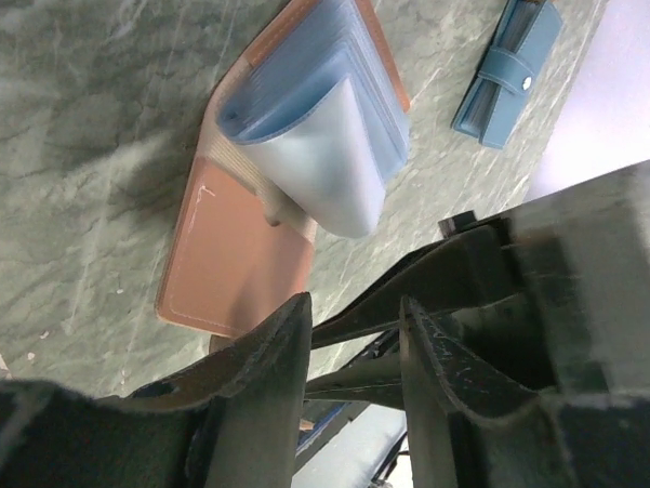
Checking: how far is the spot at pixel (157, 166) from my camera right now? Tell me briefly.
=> 17.8cm or so.
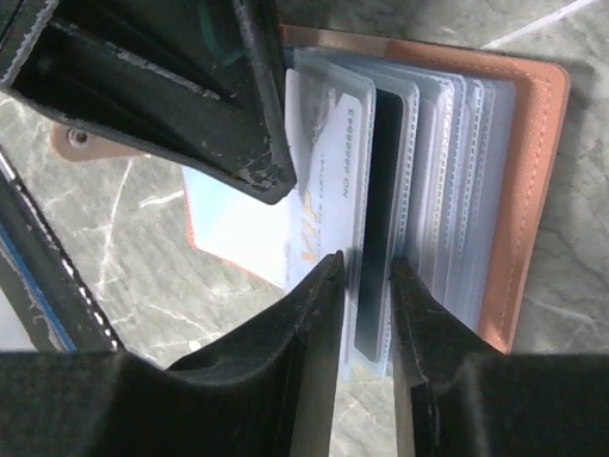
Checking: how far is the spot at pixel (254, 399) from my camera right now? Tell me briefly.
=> 5.4cm or so.
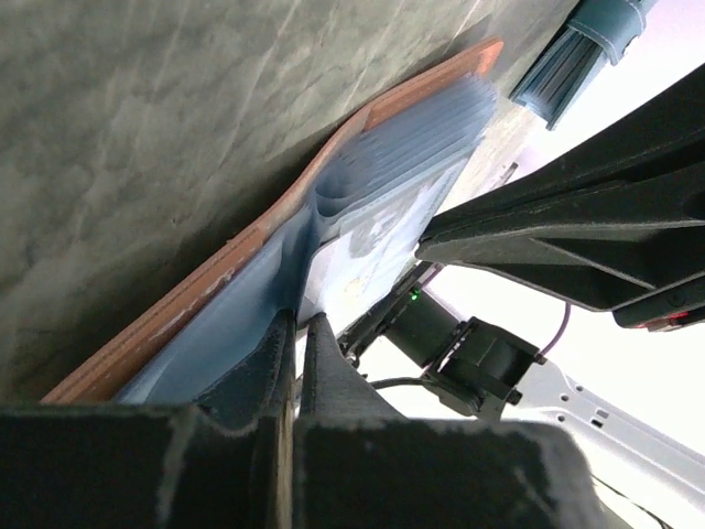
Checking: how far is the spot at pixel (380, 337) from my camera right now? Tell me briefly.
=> 49.7cm or so.
